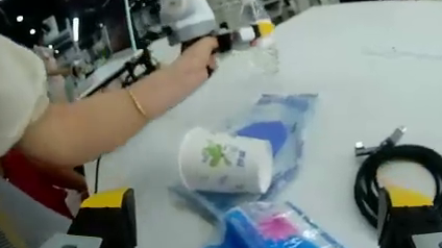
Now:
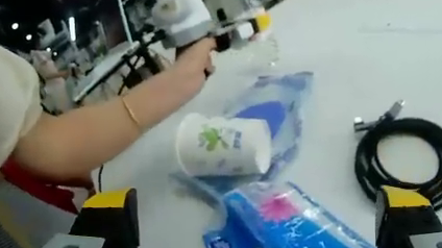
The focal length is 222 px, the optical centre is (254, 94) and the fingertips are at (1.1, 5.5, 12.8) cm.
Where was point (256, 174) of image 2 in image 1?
[257, 193]
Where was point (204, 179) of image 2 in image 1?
[205, 195]
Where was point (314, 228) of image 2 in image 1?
out of view
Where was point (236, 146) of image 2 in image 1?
[239, 165]
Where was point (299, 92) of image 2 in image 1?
[302, 113]
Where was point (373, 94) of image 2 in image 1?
[375, 118]
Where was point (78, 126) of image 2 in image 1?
[84, 115]
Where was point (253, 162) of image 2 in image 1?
[255, 180]
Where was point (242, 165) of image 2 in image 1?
[244, 182]
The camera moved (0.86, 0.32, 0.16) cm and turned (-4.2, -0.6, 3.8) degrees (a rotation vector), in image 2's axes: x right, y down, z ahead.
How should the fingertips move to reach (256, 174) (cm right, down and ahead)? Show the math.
In image 1: (257, 193)
Lens distortion: small
Corrected for the turn = (257, 193) rotated by (4.2, 0.6, -3.8) degrees = (265, 174)
Parallax in x = 265 - 256 = 9 px, too small to triangulate
Depth by eye ≈ 21.8 cm
Right of the camera ≈ 0.2 cm
Down from the camera ≈ 8.2 cm
From the fingertips = (right, down, depth) - fingertips = (0.2, 8.2, 21.8) - (1.1, 5.5, 12.8) = (-0.9, 2.7, 9.0) cm
Is that point where the fingertips would close? no
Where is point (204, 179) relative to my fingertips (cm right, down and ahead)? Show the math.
In image 1: (205, 195)
Lens distortion: too large to triangulate
Depth by eye ≈ 22.0 cm
Right of the camera ≈ -5.3 cm
Down from the camera ≈ 9.1 cm
From the fingertips = (right, down, depth) - fingertips = (-5.3, 9.1, 22.0) - (1.1, 5.5, 12.8) = (-6.4, 3.6, 9.2) cm
Is that point where the fingertips would close? no
